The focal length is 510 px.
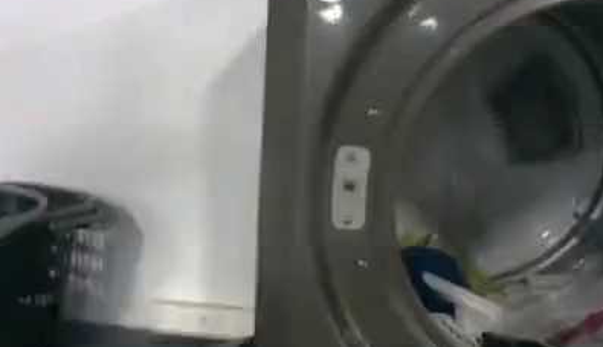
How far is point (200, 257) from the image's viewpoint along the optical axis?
0.074 meters

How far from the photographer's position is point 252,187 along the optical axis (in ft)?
0.233

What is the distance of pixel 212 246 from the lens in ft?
0.241

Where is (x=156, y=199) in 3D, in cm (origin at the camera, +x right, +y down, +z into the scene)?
(-2.0, 0.4, 7.4)

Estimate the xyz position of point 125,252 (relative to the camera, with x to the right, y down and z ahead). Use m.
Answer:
(-0.025, 0.012, 0.076)

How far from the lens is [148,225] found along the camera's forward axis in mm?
74

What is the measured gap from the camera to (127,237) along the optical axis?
7.5 cm

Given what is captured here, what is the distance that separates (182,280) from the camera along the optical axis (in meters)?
0.075

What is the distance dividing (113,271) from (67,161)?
1.7cm

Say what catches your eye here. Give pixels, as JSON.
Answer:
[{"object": "white garment", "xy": [568, 318]}]

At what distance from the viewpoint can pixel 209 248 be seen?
74 millimetres

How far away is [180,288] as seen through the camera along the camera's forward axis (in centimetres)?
7.5
